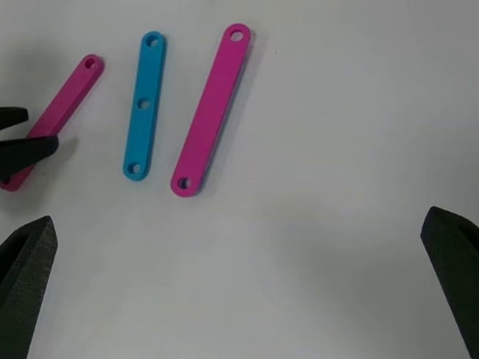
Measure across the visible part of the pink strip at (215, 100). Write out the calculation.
True span ≈ 13.1 cm
Edge pixels: (181, 195), (243, 25)
Span in the image = √((243 - 181)² + (195 - 25)²) = 181 px
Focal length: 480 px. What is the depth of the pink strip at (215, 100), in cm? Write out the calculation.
Depth = focal length × true span / span in the image = 480 × 13.1 / 181 = 34.7 cm
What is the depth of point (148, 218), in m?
0.342
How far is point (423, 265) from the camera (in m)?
0.286
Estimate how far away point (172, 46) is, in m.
0.367
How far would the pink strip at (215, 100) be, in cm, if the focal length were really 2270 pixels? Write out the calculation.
Depth = focal length × true span / span in the image = 2270 × 13.1 / 181 = 164.3 cm
